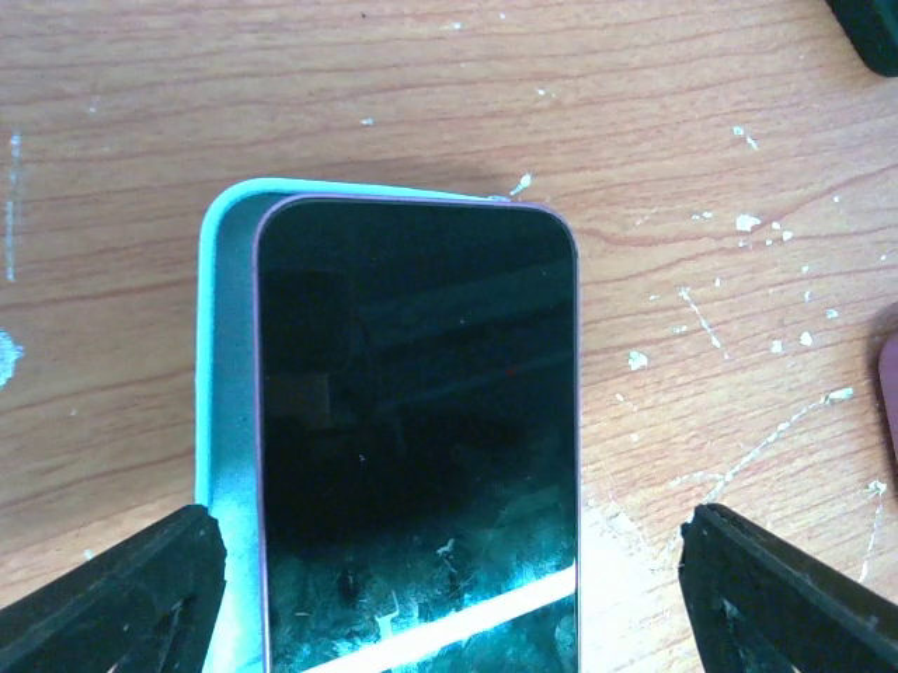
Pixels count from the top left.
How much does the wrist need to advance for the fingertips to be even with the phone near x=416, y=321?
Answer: ~1.4 in.
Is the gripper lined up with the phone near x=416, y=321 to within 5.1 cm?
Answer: Yes.
